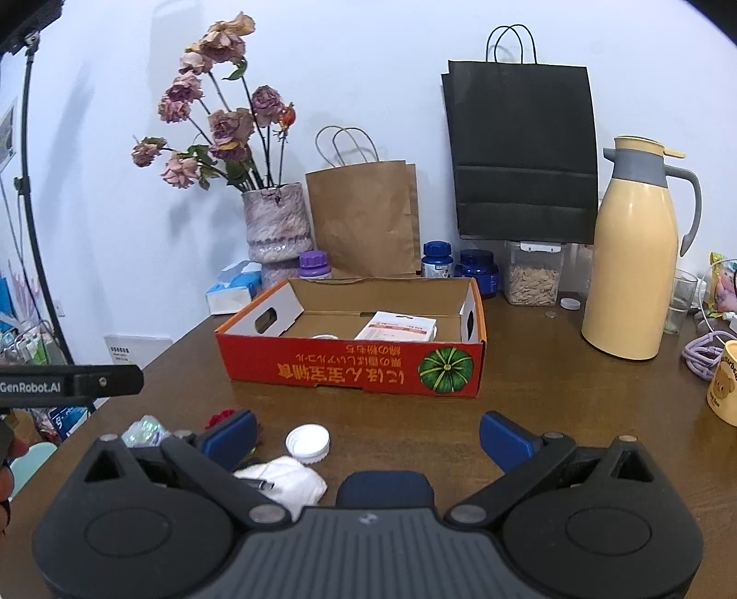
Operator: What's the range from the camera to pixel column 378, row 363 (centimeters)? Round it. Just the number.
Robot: 37
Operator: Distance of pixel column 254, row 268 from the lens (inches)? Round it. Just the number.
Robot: 29
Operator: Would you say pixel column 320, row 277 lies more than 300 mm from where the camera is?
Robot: yes
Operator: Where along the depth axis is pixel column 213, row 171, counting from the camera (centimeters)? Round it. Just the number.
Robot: 56
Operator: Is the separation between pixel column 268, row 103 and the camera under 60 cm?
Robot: yes
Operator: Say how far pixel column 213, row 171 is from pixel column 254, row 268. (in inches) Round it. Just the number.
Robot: 10
